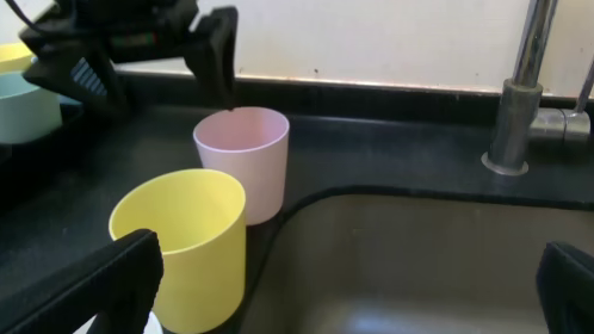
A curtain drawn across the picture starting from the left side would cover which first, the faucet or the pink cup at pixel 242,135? The pink cup.
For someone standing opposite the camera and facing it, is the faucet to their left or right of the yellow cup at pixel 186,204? Left.
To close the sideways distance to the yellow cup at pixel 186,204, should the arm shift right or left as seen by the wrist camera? Left.
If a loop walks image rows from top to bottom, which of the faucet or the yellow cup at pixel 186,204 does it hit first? The faucet.
